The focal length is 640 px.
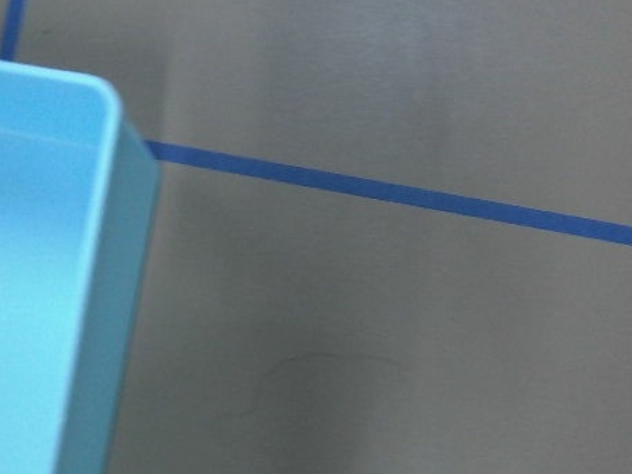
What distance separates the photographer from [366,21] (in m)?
0.369

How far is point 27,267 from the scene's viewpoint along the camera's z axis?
346mm

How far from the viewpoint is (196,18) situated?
0.370 meters

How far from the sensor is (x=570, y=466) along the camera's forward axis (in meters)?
0.346

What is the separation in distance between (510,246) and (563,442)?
0.109m

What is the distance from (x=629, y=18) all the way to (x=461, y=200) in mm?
138

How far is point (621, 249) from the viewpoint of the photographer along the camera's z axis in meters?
0.356

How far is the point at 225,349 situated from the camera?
35.4 centimetres

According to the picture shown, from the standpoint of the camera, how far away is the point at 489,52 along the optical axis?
0.366 m

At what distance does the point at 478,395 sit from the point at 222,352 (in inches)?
5.59

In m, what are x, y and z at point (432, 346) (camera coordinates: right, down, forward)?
(0.064, 0.060, 0.353)

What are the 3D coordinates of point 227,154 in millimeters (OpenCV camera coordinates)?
(-50, -46, 362)

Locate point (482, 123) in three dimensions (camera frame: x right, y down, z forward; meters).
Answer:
(0.092, -0.063, 0.363)

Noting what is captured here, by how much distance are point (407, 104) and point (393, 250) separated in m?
0.082

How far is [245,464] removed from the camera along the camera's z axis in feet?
1.144

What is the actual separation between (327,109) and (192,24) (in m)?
0.092

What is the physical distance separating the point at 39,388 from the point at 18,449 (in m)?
0.035

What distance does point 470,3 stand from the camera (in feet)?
1.210
